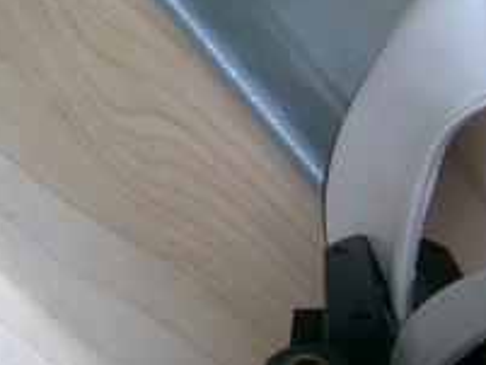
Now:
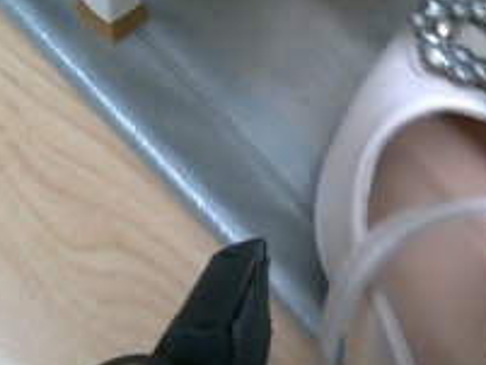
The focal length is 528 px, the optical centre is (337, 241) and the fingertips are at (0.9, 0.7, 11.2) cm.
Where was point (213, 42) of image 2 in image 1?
out of view
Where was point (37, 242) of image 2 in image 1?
[89, 105]
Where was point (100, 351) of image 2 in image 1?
[142, 204]
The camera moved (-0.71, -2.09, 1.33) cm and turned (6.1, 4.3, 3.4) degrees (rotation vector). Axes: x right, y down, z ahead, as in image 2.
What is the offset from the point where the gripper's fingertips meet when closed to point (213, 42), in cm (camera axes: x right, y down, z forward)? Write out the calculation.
Match in image 1: out of view, so can't triangulate
Depth ≈ 17.4 cm
Right of the camera = (x - centre x) * depth / focal length = (213 - 337) * 17.4 / 528 = -4.1 cm
Down from the camera = (y - centre y) * depth / focal length = (42 - 241) * 17.4 / 528 = -6.6 cm
From the fingertips = (right, down, depth) - fingertips = (-4.1, -6.6, 17.4) - (0.9, 0.7, 11.2) = (-5.0, -7.3, 6.2) cm
Would closing now pinch that exact spot? no
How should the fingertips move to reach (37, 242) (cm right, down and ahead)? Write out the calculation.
Match in image 1: (89, 105)
Lens distortion: small
Without the rotation = (89, 105) rotated by (-6.1, -4.3, -3.4) degrees = (38, 176)
Parallax in y = 176 - 242 = -66 px
Pixels from centre = 176 - 241 = -65 px
Depth = (focal length * move down - pixels from centre * move ahead) / parallax = (528 * (-2.09) - (-65) * 1.33) / (-66) = (-1103.52 - (-86.45)) / (-66) = -1017.07 / (-66) = 15.4 cm
Right of the camera = (x - centre x) * depth / focal length = (37 - 337) * 15.4 / 528 = -8.8 cm
Down from the camera = (y - centre y) * depth / focal length = (242 - 241) * 15.4 / 528 = 0.0 cm
From the fingertips = (right, down, depth) - fingertips = (-8.8, 0.0, 15.4) - (0.9, 0.7, 11.2) = (-9.7, -0.7, 4.2) cm
Would closing now pinch that exact spot? no
